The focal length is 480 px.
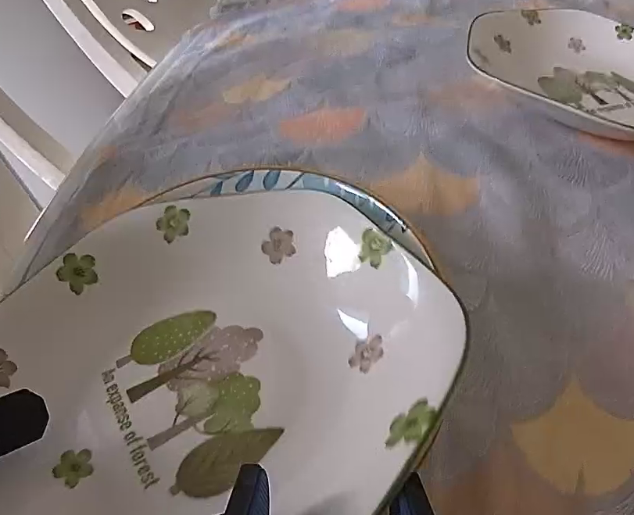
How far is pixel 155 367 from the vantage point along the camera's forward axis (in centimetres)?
16.8

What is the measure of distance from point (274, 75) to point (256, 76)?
0.02 m

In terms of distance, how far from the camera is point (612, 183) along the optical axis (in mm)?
231

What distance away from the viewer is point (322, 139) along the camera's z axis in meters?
0.29

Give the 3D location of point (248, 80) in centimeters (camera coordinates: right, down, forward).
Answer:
(-5.6, -14.9, 37.8)

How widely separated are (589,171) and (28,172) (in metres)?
0.47

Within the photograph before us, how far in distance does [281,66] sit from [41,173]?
254mm

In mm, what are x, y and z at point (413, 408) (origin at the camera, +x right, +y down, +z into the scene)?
(25, 39, 119)

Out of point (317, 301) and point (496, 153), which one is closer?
point (317, 301)

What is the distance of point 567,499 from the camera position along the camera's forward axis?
0.14 m

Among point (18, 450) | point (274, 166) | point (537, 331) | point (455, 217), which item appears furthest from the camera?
point (274, 166)

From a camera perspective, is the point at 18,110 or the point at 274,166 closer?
the point at 274,166

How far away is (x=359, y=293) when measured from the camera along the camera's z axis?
0.16 metres

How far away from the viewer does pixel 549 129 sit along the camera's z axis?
27.0 centimetres

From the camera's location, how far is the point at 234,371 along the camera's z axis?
0.16 meters

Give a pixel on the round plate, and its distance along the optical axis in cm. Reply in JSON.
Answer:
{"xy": [270, 182], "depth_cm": 19.8}

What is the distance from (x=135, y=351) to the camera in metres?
0.17

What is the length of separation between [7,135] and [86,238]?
30.7cm
